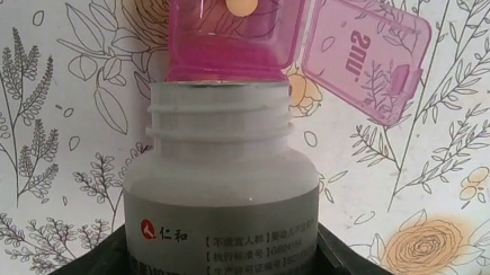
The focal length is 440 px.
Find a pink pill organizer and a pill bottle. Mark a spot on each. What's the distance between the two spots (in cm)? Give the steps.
Pink pill organizer: pixel (365, 46), depth: about 11.3 cm
Pill bottle: pixel (222, 198), depth: about 9.2 cm
Offset across the image: about 5.2 cm
Depth offset = 11.3 - 9.2 = 2.1 cm
Straight-line distance = sqrt(offset across the image^2 + depth offset^2) = sqrt(5.2^2 + 2.1^2) = 5.6 cm
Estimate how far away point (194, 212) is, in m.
0.093
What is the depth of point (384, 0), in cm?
15.0
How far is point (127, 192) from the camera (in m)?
0.103
